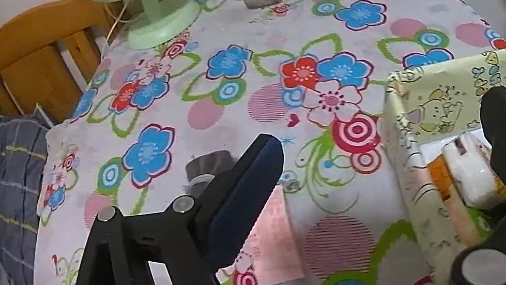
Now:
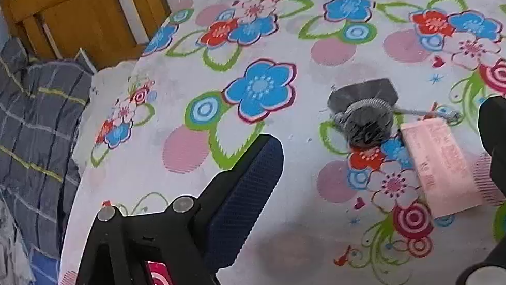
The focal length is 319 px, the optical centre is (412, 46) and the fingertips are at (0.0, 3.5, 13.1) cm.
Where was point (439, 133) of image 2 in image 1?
[273, 203]
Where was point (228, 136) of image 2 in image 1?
[124, 200]
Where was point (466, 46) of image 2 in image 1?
[326, 98]
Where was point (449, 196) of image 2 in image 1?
[274, 267]
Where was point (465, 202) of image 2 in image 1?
[288, 274]
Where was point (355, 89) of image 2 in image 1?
[201, 161]
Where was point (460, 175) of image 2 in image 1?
[284, 248]
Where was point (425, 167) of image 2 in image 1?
[254, 238]
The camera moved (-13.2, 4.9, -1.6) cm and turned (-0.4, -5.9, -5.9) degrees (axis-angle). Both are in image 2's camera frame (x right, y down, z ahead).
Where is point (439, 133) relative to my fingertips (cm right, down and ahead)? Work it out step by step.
Same point in image 1: (273, 203)
Lens distortion: too large to triangulate
Depth ≈ 26.4 cm
Right of the camera ≈ 2.3 cm
Down from the camera ≈ 7.4 cm
From the fingertips = (right, down, depth) - fingertips = (2.3, 7.4, 26.4) - (0.0, 3.5, 13.1) = (2.3, 3.9, 13.3) cm
Between the fingers? no
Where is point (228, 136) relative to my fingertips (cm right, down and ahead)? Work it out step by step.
Same point in image 1: (124, 200)
Lens distortion: too large to triangulate
Depth ≈ 25.4 cm
Right of the camera ≈ -17.3 cm
Down from the camera ≈ 8.4 cm
From the fingertips = (right, down, depth) - fingertips = (-17.3, 8.4, 25.4) - (0.0, 3.5, 13.1) = (-17.3, 4.9, 12.3) cm
Between the fingers? no
